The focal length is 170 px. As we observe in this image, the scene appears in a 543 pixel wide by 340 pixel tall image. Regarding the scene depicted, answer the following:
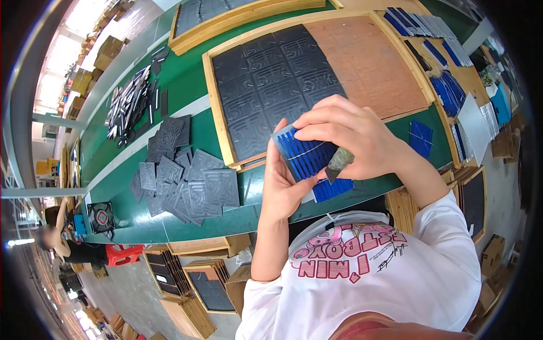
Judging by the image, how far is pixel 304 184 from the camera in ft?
0.789

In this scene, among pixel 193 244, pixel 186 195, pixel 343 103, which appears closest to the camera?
pixel 343 103

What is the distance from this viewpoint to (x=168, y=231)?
406 mm

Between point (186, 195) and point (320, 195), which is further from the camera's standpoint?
point (186, 195)

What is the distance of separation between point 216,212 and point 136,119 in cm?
41.5

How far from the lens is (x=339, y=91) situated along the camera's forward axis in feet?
0.941

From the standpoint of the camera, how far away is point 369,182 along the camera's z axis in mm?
299

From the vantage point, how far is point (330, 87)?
28.9 cm

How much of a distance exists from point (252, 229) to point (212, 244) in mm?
652

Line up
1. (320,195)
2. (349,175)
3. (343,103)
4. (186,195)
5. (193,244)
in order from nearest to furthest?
(343,103), (349,175), (320,195), (186,195), (193,244)

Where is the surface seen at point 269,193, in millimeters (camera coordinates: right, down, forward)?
(4, 35, 257)

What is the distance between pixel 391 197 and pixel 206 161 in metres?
0.955

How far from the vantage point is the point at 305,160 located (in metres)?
0.234

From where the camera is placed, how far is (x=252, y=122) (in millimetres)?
325

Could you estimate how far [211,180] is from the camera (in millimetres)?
354

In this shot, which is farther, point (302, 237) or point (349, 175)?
point (302, 237)

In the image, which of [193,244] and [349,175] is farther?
[193,244]

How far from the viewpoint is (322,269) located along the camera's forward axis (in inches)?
9.98

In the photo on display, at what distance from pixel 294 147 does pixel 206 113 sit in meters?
0.256

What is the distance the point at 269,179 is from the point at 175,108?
0.346 m

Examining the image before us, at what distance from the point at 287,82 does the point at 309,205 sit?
0.803ft

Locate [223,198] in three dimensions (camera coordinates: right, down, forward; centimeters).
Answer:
(-9.2, 6.0, 35.4)

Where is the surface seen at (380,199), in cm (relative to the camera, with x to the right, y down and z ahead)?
(33.1, 8.6, 42.2)
